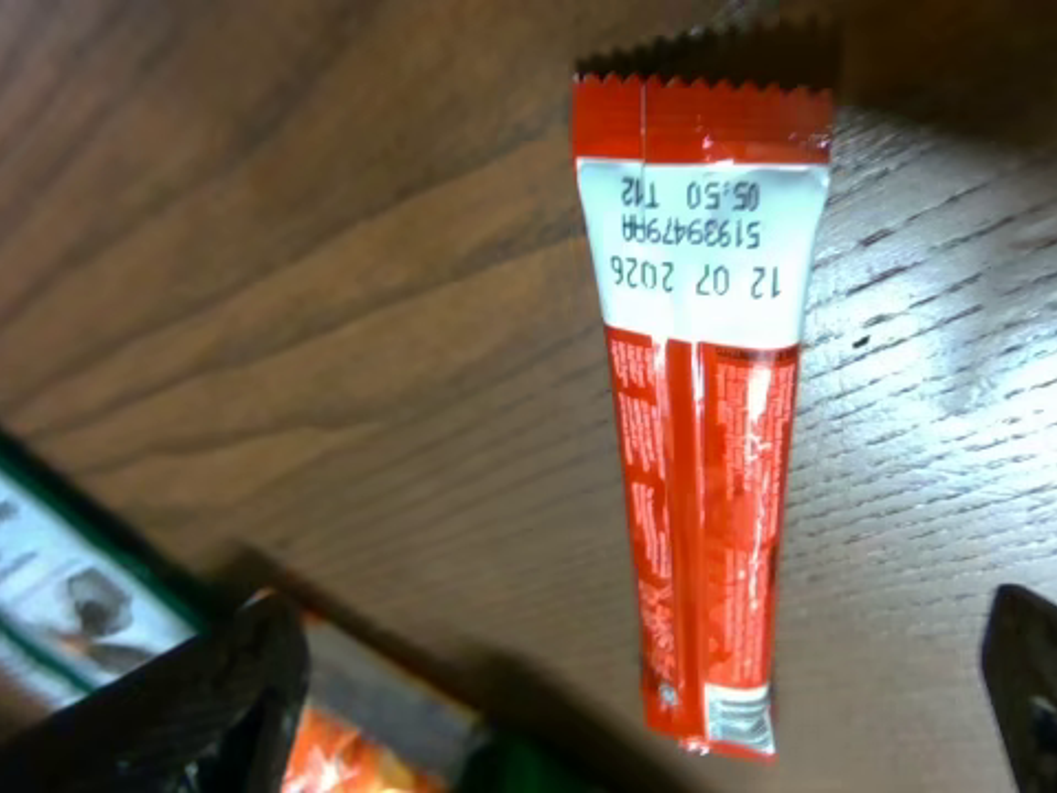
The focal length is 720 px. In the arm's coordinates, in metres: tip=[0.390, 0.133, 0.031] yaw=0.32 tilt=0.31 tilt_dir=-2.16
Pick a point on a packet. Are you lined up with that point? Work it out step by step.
Packet: pixel (699, 155)
Where the gripper would land: (680, 491)
Offset right in the image ≈ 0.000 m
Offset up in the image ≈ 0.056 m
Image right, in the arm's axes = (cos(yaw), sin(yaw)) = (cos(0.32), sin(0.32)) = (0.949, 0.315)
Image up, in the arm's axes = (-sin(yaw), cos(yaw)) = (-0.315, 0.949)
Move = offset right × image right + offset up × image up = 0.000 × (0.949, 0.315) + 0.056 × (-0.315, 0.949) = (-0.018, 0.053) m
Target = tip + move = (0.390, 0.133) + (-0.018, 0.053) = (0.372, 0.186) m
Length of the move = √((-0.018)² + 0.053²) = 0.056 m
Lined up (within 0.02 m)? 0.056 ≥ 0.02, so no
